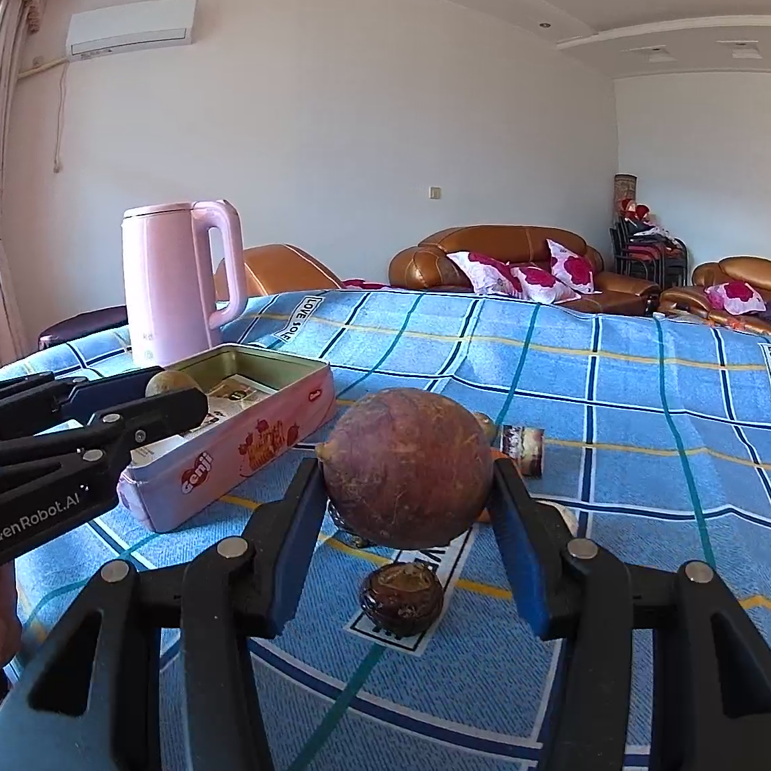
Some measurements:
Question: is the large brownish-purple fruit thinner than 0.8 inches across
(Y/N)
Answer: N

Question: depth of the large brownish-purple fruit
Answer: Roughly 3.8 inches

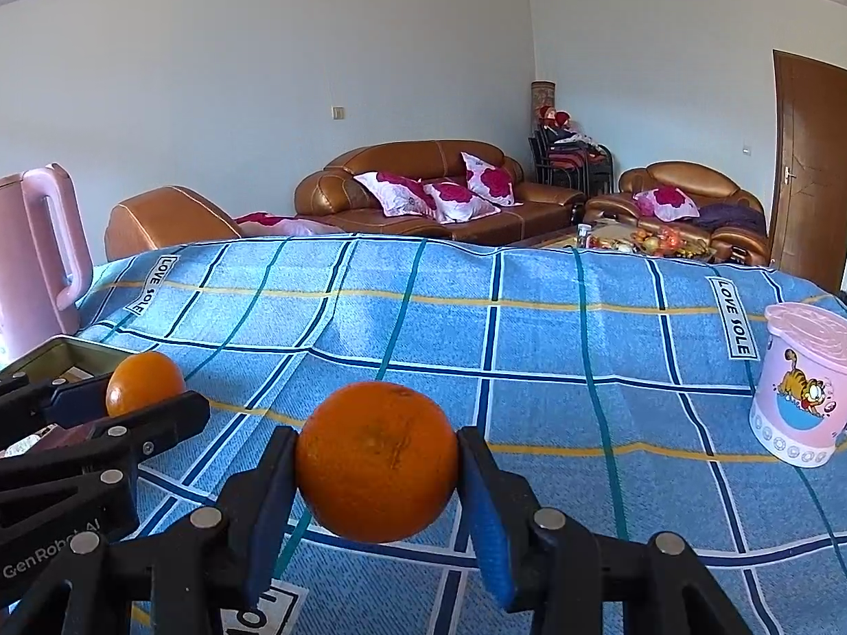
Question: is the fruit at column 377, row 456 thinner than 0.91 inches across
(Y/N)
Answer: N

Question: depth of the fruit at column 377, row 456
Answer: Roughly 3.9 inches

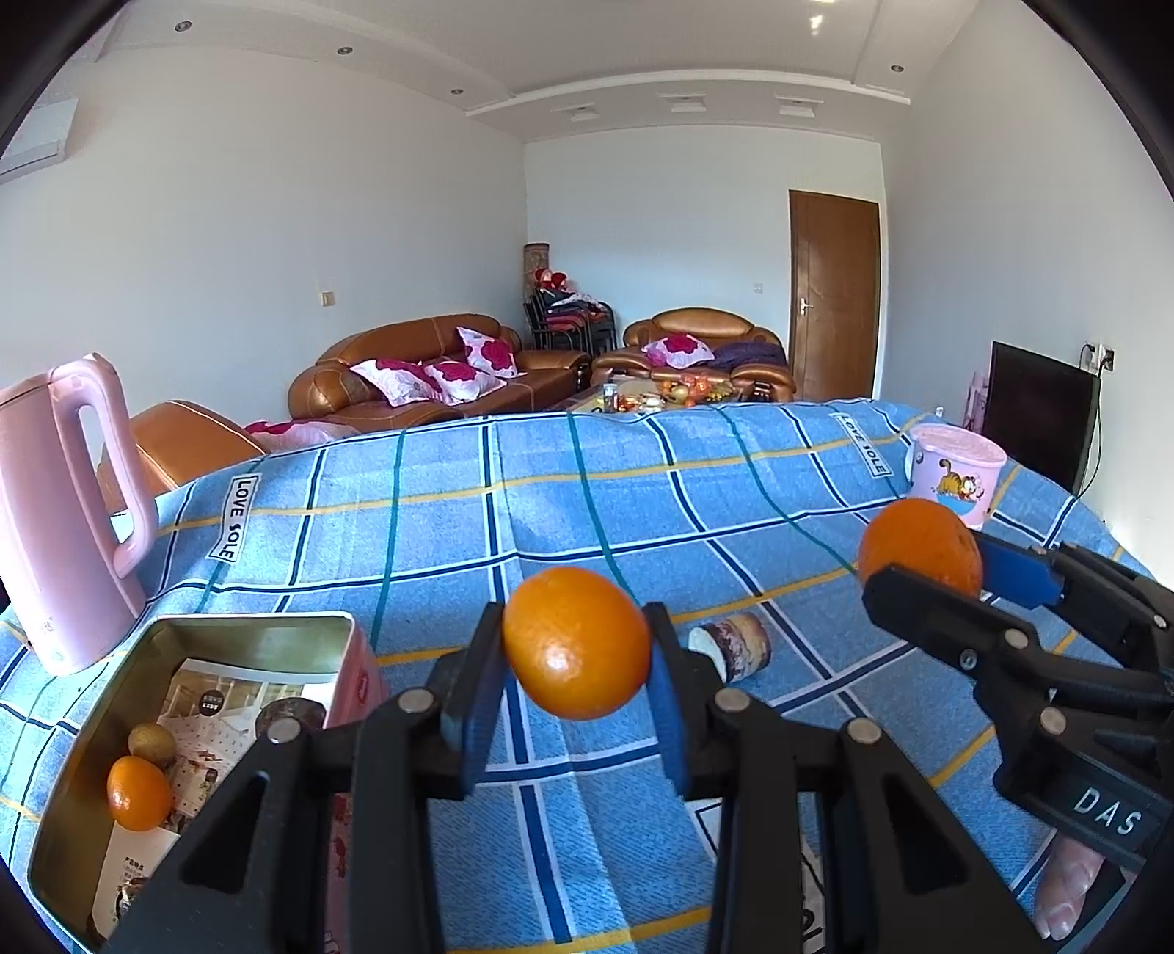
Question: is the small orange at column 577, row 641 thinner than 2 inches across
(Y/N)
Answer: Y

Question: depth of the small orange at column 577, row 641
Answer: Roughly 3.7 inches

